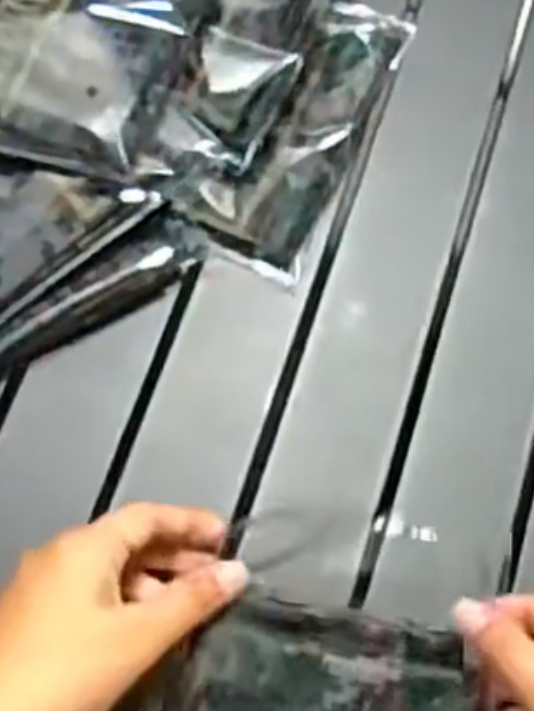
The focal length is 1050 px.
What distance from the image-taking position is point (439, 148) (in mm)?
544

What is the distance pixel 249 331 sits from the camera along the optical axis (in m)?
0.495

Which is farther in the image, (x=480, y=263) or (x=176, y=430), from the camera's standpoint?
(x=480, y=263)

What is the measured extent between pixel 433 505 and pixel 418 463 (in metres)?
0.020

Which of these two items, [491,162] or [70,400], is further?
[491,162]

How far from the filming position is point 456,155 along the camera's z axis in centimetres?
54.5

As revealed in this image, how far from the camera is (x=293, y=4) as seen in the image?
488 millimetres

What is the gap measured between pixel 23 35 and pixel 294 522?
0.247 metres

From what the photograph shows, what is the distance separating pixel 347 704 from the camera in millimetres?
420

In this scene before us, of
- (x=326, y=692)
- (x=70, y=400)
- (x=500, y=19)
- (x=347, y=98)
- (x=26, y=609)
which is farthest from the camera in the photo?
(x=500, y=19)

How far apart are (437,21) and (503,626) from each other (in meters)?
0.321

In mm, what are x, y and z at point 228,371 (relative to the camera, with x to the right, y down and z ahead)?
(-18, 7, 490)

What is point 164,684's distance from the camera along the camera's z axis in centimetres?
41.8

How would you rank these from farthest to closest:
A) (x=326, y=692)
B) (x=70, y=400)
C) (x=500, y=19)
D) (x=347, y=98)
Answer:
(x=500, y=19), (x=347, y=98), (x=70, y=400), (x=326, y=692)

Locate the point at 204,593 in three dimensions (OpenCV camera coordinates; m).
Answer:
(-0.024, 0.089, 0.398)

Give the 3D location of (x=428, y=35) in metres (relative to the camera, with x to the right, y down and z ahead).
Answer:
(0.085, -0.171, 0.568)

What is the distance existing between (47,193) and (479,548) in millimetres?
242

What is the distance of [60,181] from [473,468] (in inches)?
8.74

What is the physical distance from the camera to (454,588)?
46.4cm

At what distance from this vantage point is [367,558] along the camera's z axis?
1.542 ft

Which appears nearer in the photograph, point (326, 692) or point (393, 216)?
point (326, 692)

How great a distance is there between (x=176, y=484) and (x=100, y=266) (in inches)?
4.11

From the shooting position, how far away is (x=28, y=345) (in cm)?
46.4
